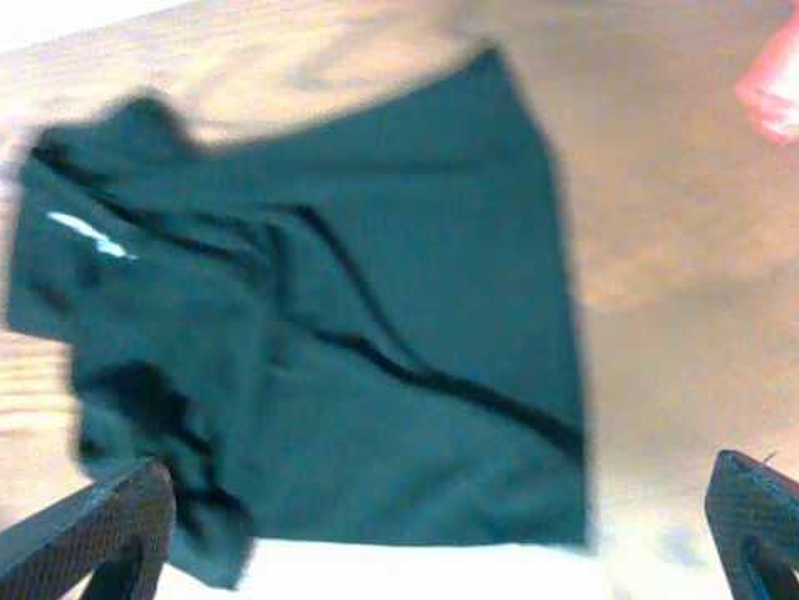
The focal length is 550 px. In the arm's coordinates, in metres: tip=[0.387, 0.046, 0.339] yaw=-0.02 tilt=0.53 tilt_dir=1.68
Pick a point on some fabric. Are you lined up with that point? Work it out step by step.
Fabric: at (297, 285)
Spot straight below the gripper: (468, 383)
Gap right in the picture ≈ -0.146 m
Gap up in the picture ≈ 0.081 m
Picture right, in the arm's axes = (cos(yaw), sin(yaw)) = (cos(-0.02), sin(-0.02)) = (1.000, -0.020)
Picture up, in the arm's axes = (-sin(yaw), cos(yaw)) = (0.020, 1.000)
Move = gap right · picture right + gap up · picture up = -0.146 · (1.000, -0.020) + 0.081 · (0.020, 1.000) = (-0.144, 0.084) m
New position = tip + move = (0.387, 0.046) + (-0.144, 0.084) = (0.243, 0.130) m
Distance to move = √((-0.144)² + 0.084²) = 0.167 m
Lined up (within 0.02 m)? 0.167 ≥ 0.02, so no
